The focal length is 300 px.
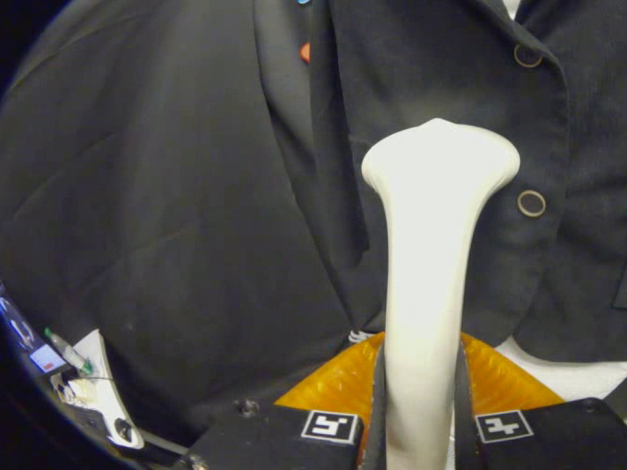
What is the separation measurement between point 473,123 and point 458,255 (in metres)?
0.128

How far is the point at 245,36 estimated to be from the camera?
26.43 inches

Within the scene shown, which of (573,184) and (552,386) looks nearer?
(573,184)

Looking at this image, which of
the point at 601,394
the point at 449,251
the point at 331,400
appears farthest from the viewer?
the point at 601,394

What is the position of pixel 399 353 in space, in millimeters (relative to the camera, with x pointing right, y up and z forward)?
(31, -56, 110)

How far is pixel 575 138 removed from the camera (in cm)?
12.7

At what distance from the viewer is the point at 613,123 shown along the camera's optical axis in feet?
0.328

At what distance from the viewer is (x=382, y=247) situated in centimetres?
30.2

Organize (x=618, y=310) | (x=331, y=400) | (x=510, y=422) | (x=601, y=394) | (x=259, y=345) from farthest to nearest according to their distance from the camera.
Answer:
(x=259, y=345), (x=601, y=394), (x=618, y=310), (x=331, y=400), (x=510, y=422)

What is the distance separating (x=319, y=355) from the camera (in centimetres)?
138.5

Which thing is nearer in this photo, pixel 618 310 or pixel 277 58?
pixel 618 310

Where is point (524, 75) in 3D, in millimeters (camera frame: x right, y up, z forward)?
(126, 123, 130)

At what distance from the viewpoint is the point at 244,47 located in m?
0.688

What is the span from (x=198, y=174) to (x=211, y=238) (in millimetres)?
223

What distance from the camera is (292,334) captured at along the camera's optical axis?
4.057 ft

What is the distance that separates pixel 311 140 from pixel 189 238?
48.1 cm

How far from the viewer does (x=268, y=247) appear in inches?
39.79

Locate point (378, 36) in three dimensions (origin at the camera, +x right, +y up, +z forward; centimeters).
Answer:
(3.5, 18.7, 19.0)

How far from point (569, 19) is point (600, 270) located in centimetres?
22.3

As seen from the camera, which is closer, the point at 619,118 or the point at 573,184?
the point at 619,118

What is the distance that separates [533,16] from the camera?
0.338 ft

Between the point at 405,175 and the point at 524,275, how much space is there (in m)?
0.151

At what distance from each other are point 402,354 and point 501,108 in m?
0.187
